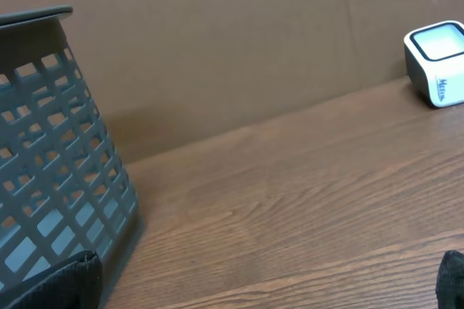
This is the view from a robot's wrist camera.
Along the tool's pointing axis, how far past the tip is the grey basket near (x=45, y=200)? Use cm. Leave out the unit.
15.7
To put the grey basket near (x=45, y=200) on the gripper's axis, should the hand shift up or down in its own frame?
down
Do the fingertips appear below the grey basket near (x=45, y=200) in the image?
yes
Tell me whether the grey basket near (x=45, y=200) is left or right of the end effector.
left
